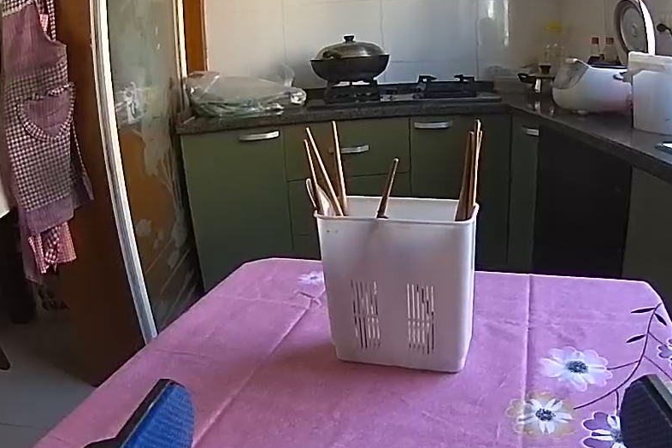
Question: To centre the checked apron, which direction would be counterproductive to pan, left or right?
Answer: Right

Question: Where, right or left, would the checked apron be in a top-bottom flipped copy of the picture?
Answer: Left

